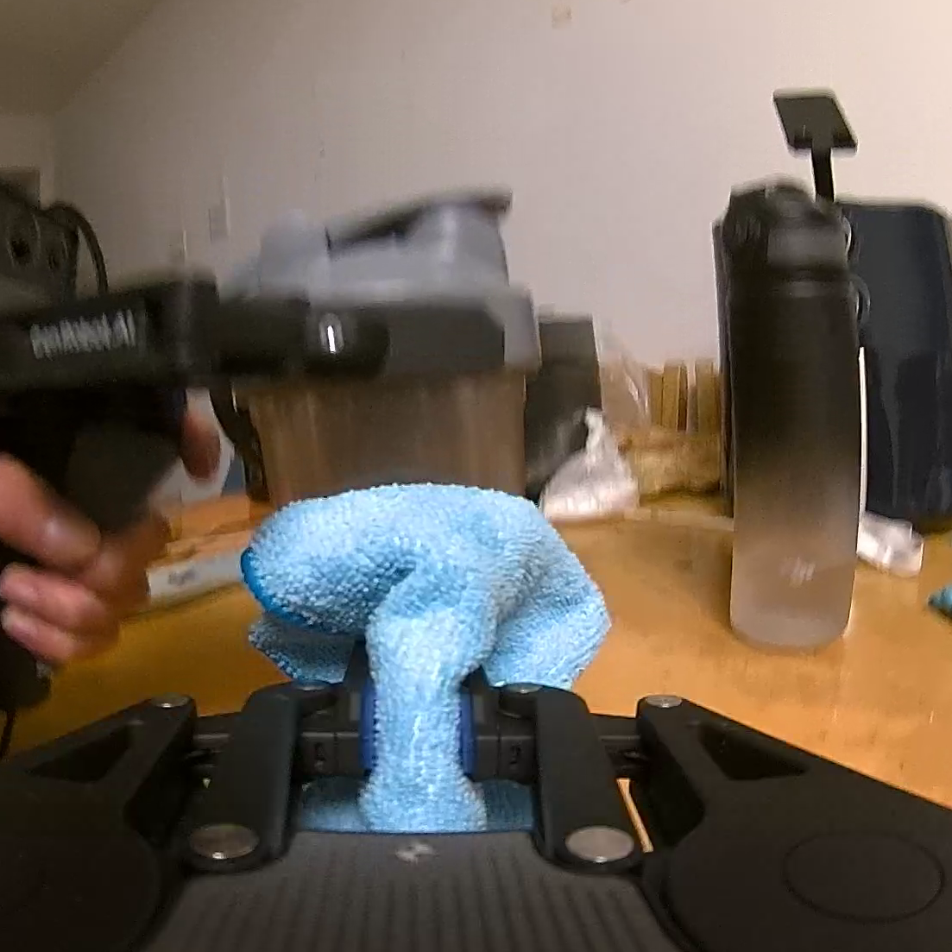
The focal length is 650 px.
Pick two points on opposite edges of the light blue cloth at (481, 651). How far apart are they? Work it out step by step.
Actual size ≈ 6.6 cm
Edges: (290, 676), (603, 636)
Size in the image = √((603 − 290)² + (676 − 636)²) = 316 px
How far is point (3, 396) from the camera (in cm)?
14.9
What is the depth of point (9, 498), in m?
0.168
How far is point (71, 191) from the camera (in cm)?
225.2
